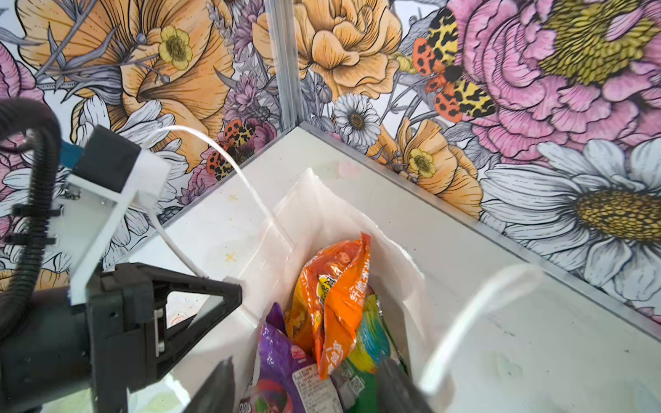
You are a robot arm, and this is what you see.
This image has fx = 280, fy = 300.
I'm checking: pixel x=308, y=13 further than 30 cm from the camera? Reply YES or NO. YES
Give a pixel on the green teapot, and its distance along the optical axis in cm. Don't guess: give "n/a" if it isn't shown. n/a
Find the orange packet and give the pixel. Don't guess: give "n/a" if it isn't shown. x=335, y=292
